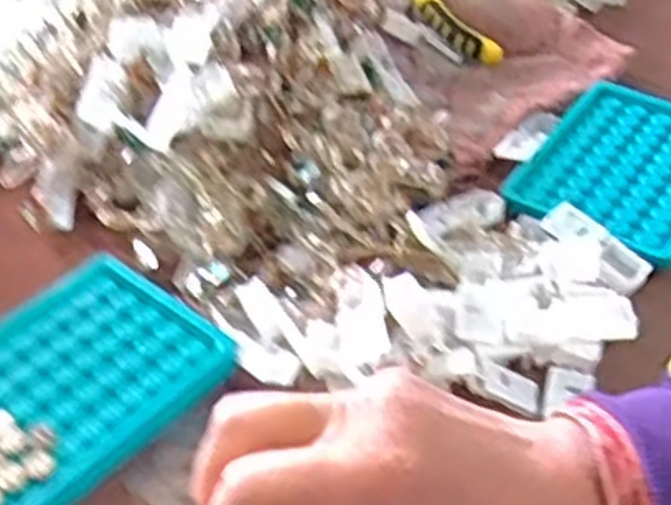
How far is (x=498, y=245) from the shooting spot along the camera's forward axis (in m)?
0.483

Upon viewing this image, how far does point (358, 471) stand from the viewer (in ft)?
0.902

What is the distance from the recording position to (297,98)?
526 mm

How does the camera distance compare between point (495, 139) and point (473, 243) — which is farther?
point (495, 139)

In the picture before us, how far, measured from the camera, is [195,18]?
0.562 meters

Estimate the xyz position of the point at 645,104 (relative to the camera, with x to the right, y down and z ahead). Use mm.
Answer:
(185, -88, 577)

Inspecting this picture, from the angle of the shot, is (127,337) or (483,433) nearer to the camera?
(483,433)

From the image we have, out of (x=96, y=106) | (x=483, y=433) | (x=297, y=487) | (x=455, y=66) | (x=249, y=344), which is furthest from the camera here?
(x=455, y=66)

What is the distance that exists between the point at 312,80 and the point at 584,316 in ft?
0.686

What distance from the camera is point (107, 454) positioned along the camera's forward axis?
40.4 centimetres

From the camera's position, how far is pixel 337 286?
18.44 inches

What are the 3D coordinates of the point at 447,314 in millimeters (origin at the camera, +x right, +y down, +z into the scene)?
(51, 28, 445)

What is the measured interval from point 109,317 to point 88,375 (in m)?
0.035

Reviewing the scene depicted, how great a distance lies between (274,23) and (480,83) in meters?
0.133

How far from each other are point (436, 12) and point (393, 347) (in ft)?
0.947

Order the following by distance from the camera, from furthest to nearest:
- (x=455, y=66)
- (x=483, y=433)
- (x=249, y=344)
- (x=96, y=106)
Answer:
(x=455, y=66) → (x=96, y=106) → (x=249, y=344) → (x=483, y=433)

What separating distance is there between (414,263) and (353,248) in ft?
0.099

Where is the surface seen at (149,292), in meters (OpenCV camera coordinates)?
(-0.089, 0.019, 0.466)

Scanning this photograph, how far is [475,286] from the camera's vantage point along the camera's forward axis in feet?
1.493

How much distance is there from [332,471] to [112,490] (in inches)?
6.24

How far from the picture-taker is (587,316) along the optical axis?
17.35 inches

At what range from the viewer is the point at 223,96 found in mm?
513

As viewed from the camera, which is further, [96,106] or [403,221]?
[96,106]
